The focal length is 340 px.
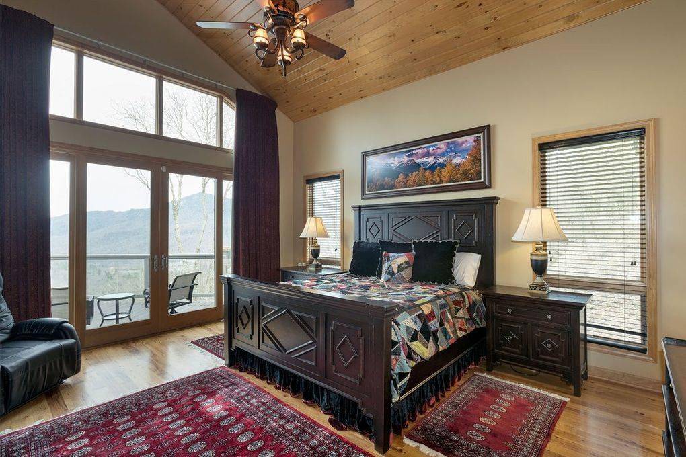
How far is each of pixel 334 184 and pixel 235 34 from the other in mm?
2448

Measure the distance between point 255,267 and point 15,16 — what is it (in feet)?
12.3

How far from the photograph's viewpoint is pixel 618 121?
2.99m

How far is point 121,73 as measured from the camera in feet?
13.7

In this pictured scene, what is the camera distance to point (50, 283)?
341cm

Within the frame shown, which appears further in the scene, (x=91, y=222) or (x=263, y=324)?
(x=91, y=222)

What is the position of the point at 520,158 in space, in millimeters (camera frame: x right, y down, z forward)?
(1868, -731, 3520)

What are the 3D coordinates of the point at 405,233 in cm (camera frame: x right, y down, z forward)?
(80, 6, 429)

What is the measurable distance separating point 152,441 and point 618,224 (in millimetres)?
4042

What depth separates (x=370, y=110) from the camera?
4.86 m

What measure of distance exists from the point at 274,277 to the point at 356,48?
3.51 m

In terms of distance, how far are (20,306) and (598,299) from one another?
547cm

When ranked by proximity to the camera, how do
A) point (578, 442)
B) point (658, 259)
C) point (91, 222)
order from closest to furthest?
point (578, 442) → point (658, 259) → point (91, 222)

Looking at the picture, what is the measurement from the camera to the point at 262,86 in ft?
17.5

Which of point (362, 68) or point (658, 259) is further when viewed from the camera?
point (362, 68)

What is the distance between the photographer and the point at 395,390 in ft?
6.92

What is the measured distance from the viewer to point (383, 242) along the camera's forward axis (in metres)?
4.10

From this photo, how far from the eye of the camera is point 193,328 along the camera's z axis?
462 cm

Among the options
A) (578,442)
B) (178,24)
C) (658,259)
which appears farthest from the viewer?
(178,24)

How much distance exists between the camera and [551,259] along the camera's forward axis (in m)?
3.38

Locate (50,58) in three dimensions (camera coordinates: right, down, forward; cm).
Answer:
(-303, -176, 348)

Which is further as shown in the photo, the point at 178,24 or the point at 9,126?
the point at 178,24

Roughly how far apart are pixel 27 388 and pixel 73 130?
2662mm
